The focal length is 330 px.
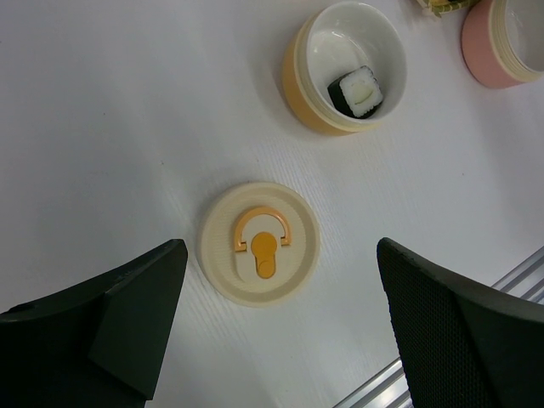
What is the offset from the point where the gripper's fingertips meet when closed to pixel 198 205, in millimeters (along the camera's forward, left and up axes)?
(147, 70, 19)

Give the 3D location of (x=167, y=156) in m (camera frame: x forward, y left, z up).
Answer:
(0.286, 0.094, 0.041)

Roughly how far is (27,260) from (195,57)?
214 mm

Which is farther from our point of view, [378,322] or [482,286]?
[378,322]

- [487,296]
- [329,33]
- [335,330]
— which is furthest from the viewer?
[335,330]

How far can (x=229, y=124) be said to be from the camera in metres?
0.305

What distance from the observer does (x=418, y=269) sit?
4.10 inches

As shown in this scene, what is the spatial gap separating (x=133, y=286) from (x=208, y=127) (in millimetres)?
222

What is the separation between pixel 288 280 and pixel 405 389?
211 millimetres

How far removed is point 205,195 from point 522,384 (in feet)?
0.867

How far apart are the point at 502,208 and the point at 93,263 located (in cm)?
48.6

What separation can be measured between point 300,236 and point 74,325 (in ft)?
0.845

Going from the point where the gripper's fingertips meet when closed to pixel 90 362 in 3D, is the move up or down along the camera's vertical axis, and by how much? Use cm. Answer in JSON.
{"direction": "down", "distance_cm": 1.8}

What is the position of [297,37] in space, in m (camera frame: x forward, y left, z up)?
(0.292, -0.018, 0.147)

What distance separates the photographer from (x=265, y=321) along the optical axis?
1.051ft

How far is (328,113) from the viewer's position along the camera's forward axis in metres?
0.291

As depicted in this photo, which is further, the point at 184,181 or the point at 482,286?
the point at 184,181

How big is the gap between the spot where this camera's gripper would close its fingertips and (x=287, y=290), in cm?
17.5

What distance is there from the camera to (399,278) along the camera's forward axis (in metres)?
0.120

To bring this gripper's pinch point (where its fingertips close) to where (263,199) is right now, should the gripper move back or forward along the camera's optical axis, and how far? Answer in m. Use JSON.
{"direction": "forward", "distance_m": 0.156}

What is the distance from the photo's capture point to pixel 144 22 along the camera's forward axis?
0.912 feet

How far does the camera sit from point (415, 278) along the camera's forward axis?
0.349ft

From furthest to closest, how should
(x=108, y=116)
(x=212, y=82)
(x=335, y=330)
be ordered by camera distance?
(x=335, y=330)
(x=212, y=82)
(x=108, y=116)

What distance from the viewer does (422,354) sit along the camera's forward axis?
101 millimetres

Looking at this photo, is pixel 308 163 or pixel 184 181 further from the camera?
pixel 308 163

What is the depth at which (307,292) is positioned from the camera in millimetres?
337

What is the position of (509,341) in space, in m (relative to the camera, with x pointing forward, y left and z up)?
(0.062, -0.044, -0.026)
